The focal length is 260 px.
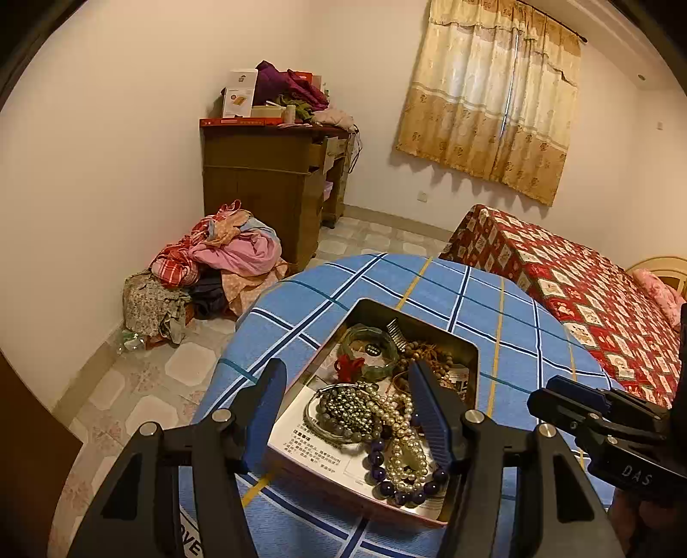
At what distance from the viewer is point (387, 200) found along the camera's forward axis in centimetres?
219.0

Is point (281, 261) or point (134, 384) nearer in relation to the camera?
point (134, 384)

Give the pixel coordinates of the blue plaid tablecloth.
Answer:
(429, 292)

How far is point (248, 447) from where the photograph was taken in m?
0.07

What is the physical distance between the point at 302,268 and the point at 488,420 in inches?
55.96

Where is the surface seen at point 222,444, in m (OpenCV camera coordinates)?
(-0.036, 0.043, 0.063)

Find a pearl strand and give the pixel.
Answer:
(399,424)

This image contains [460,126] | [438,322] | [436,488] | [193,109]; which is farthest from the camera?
[460,126]

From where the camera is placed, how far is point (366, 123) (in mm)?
1822

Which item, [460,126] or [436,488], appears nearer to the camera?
[436,488]

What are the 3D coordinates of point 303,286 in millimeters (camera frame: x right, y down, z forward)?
(-59, -14, 361)

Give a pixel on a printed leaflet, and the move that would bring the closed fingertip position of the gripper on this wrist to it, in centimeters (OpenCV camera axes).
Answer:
(300, 437), offset (-3.7, 8.0, 6.0)

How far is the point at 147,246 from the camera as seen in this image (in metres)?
0.88

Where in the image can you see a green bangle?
(369, 348)

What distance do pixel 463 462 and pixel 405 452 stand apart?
0.510ft

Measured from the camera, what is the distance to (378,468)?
17.2 centimetres

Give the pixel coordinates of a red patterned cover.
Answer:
[579,292]

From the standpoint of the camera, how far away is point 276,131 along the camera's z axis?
955mm

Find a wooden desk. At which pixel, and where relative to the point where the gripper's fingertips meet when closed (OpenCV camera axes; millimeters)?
(266, 180), offset (-365, -564, 966)

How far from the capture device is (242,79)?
32.82 inches

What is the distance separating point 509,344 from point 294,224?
1.08 meters

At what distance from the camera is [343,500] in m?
0.14

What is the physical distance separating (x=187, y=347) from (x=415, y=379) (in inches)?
42.63
